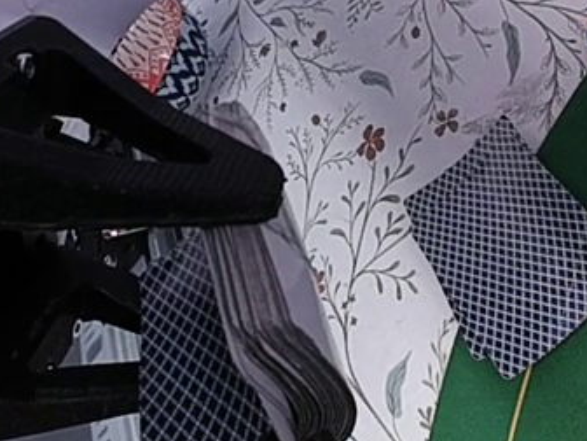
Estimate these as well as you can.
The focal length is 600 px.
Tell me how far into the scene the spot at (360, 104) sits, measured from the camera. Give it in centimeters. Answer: The spot at (360, 104) sits about 31.7 cm away.
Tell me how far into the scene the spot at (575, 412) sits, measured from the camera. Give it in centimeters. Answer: The spot at (575, 412) sits about 18.6 cm away.
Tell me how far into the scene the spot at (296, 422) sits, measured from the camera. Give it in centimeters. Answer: The spot at (296, 422) sits about 9.0 cm away.
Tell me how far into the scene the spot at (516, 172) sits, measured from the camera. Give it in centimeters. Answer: The spot at (516, 172) sits about 22.8 cm away.
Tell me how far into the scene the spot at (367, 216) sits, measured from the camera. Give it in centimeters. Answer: The spot at (367, 216) sits about 29.0 cm away.
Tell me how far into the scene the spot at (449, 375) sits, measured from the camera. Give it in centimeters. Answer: The spot at (449, 375) sits about 22.8 cm away.
